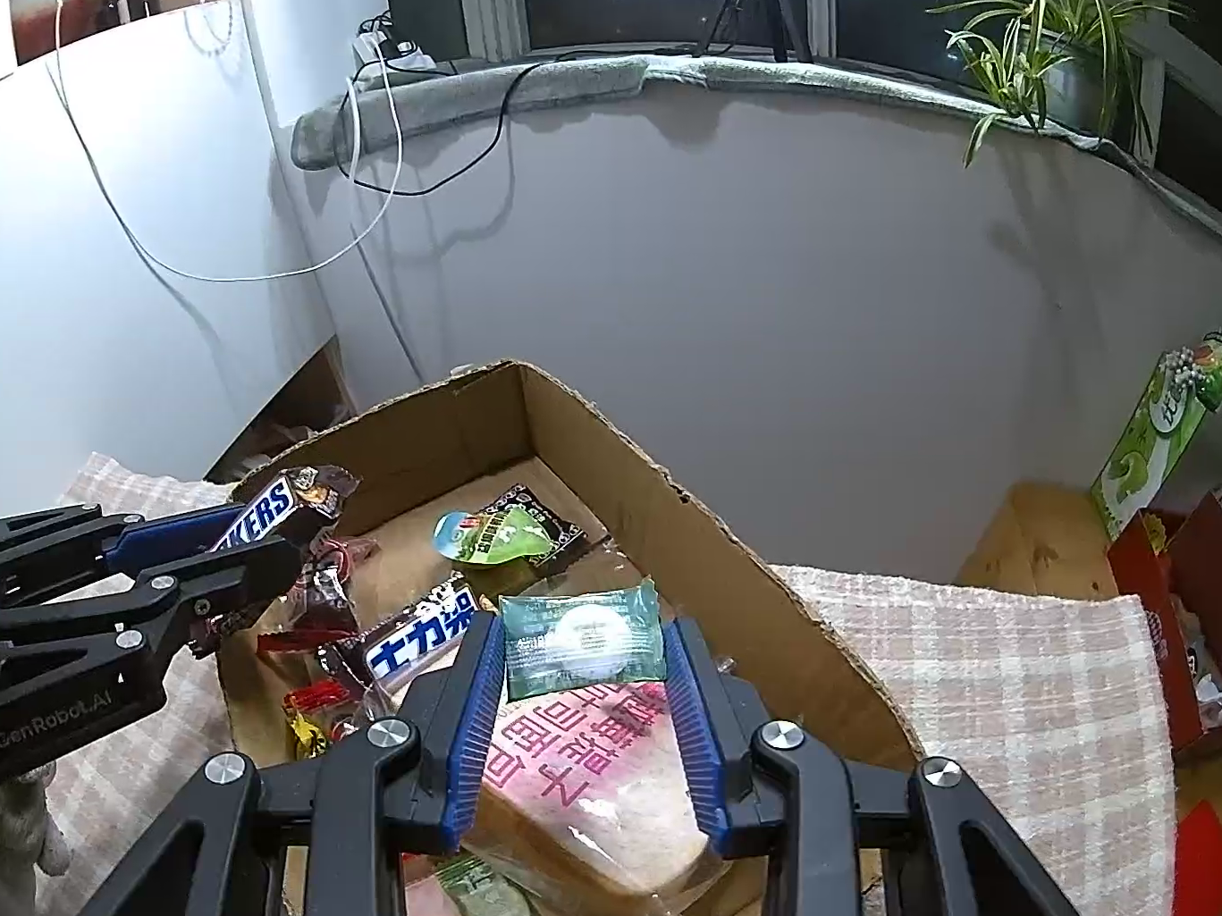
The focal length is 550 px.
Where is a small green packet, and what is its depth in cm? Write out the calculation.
Position in the image: (581, 638)
Opposite edges: (577, 596), (588, 685)
Apparent size = √((588 - 577)² + (685 - 596)²) = 90 px
Physical size ≈ 2.0 cm
Distance from the camera = focal length × physical size / apparent size = 550 × 2.0 / 90 = 12.2 cm
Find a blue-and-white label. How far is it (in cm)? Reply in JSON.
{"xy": [424, 631], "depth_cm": 18.8}
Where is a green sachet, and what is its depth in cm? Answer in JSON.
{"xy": [499, 905], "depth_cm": 14.0}
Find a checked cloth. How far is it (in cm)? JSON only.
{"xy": [1005, 668], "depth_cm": 18.0}
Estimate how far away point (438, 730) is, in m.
0.079
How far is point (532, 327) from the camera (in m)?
0.622
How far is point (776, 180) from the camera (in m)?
0.426
